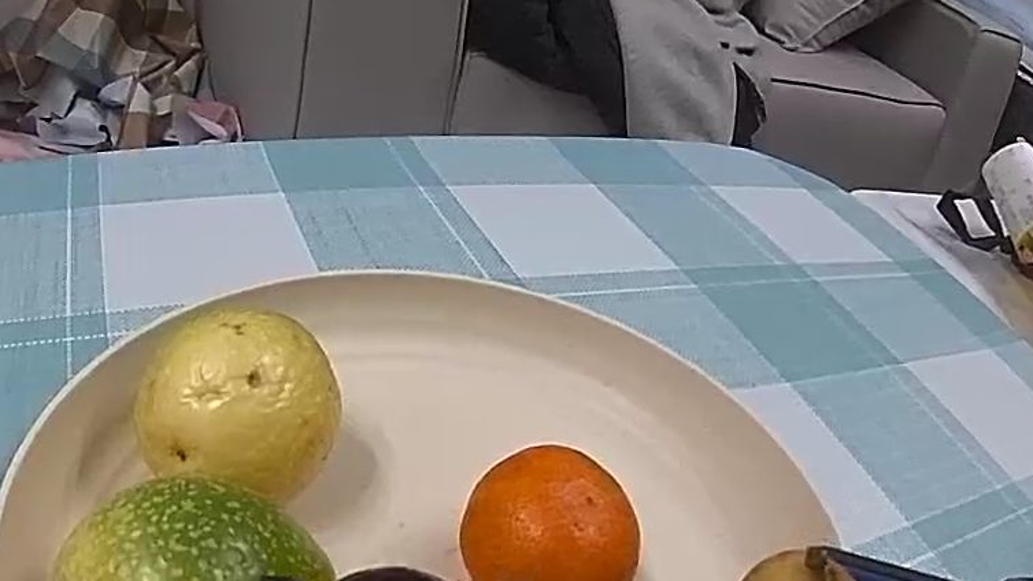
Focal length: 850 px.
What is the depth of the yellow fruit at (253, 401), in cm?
18.6
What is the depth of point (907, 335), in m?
0.324
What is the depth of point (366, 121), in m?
0.891
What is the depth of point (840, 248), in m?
0.381
